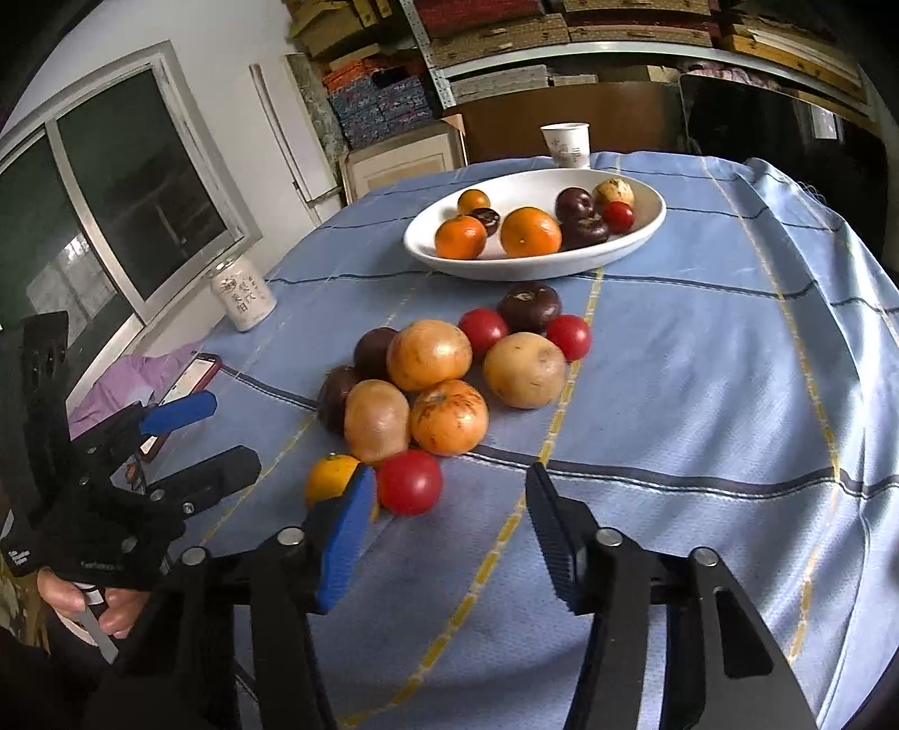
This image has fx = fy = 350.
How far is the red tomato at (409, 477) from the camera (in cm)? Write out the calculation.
Physical span ≈ 3.0 cm
Edge pixels: (408, 449), (412, 516)
Span in the image = √((412 − 408)² + (516 − 449)²) = 67 px
Distance from the camera = focal length × physical span ÷ span in the image = 350 × 3.0 ÷ 67 = 15.7 cm
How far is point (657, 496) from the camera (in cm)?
12.6
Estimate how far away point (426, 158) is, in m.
1.216
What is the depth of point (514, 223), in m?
0.236
